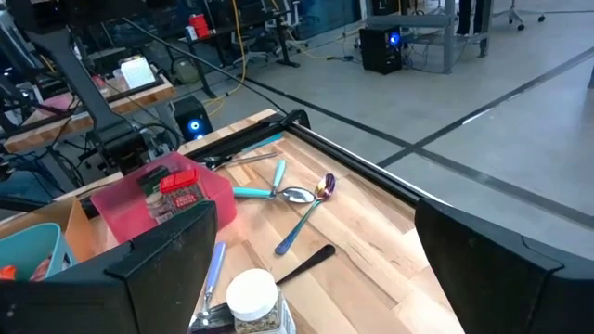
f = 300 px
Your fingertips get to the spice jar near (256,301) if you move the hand 4.3 centimetres left, 14.3 centimetres down and 10.3 centimetres forward.
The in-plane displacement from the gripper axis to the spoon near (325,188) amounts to 4.1 centimetres right and 16.4 centimetres down.
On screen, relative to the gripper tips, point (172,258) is lower.
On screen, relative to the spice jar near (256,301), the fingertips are higher.
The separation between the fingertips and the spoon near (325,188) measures 41.1 centimetres.
